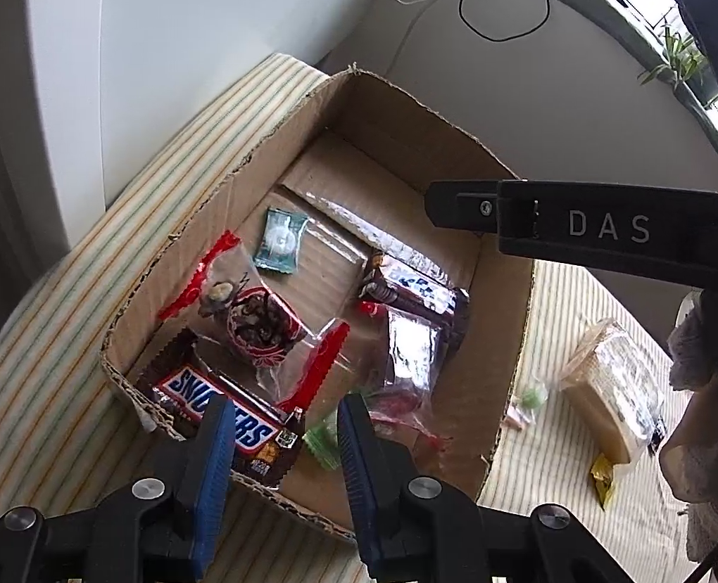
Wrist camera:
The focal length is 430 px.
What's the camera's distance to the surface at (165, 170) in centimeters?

24.5 centimeters

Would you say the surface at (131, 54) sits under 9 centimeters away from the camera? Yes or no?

No

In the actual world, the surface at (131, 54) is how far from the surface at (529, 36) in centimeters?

62.3 centimeters

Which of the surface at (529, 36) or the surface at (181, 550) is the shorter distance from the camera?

The surface at (181, 550)

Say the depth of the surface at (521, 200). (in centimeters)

9.8 centimeters

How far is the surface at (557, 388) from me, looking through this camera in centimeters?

32.0 centimeters

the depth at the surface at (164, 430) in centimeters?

13.2 centimeters

